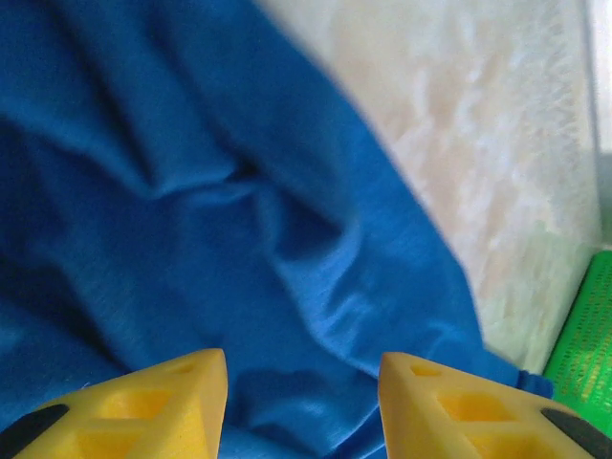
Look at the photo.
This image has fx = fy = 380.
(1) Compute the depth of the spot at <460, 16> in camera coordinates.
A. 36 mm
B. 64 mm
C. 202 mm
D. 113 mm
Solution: C
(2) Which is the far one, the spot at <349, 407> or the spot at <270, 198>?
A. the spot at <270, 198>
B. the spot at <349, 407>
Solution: B
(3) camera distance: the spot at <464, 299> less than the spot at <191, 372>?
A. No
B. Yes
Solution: A
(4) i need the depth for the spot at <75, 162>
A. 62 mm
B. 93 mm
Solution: B
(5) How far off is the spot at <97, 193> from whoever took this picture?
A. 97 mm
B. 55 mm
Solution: A
